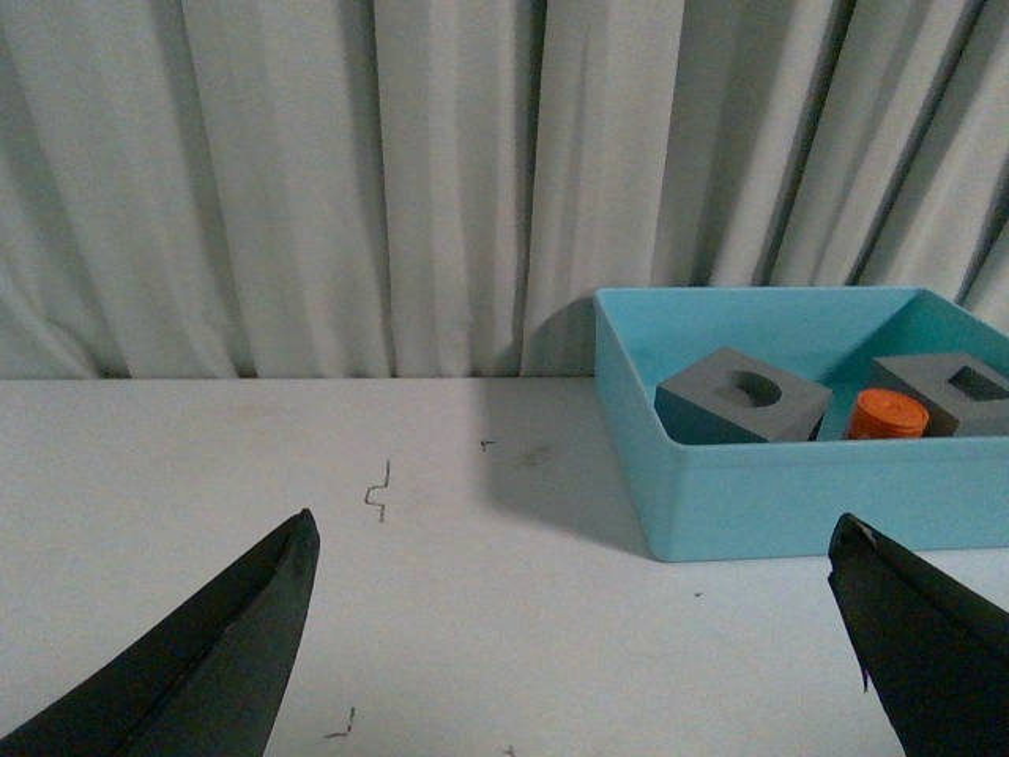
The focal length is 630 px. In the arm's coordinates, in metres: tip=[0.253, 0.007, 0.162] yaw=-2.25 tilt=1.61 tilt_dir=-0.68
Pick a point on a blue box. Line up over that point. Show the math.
Blue box: pixel (790, 502)
Spot straight below the gripper: below the picture
Offset right in the picture ≈ 0.178 m
Offset up in the picture ≈ 0.232 m
Picture right, in the arm's axes = (cos(yaw), sin(yaw)) = (cos(-2.25), sin(-2.25)) = (-0.628, -0.778)
Picture up, in the arm's axes = (-sin(yaw), cos(yaw)) = (0.778, -0.628)
Move = offset right × picture right + offset up × picture up = 0.178 × (-0.628, -0.778) + 0.232 × (0.778, -0.628) = (0.069, -0.284) m
Target = tip + move = (0.253, 0.007) + (0.069, -0.284) = (0.322, -0.277) m
Length of the move = √(0.069² + (-0.284)²) = 0.292 m
Lined up already (within 0.02 m)? 0.292 ≥ 0.02, so no
